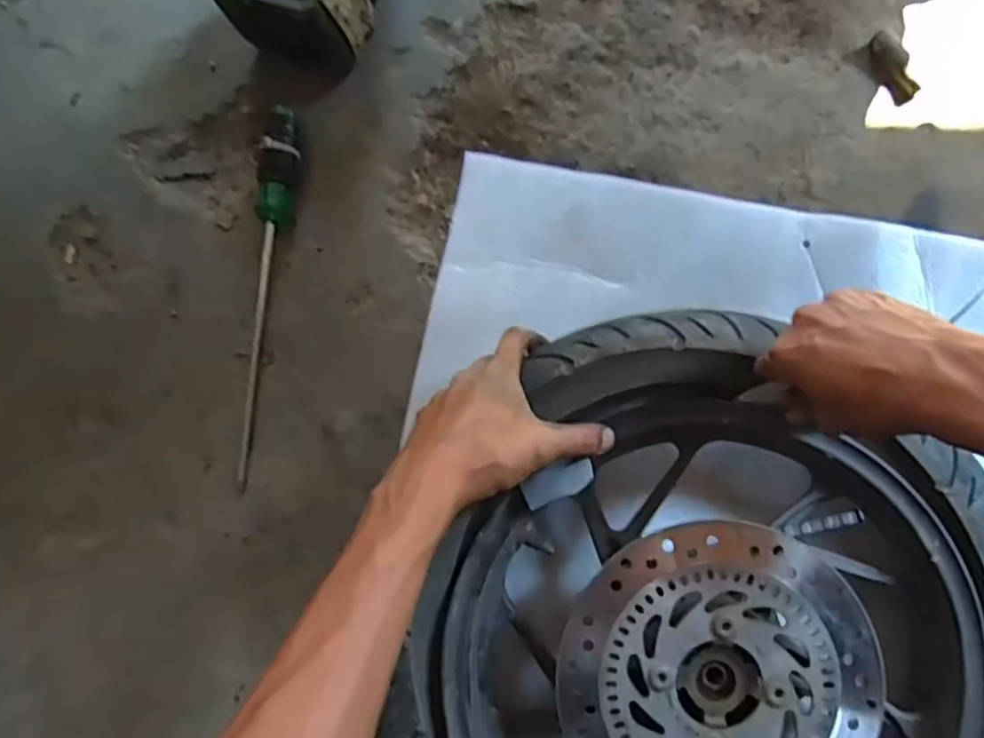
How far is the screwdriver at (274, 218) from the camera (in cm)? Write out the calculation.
Edge pixels: (286, 109), (240, 490)
Actual span across the view: about 33.8 cm
Span in pixels = sqrt((286 - 240)^2 + (490 - 109)^2) = 384 px
Focal length: about 680 px
Depth = focal length * actual span / span in pixels = 680 * 33.8 / 384 = 59.9 cm
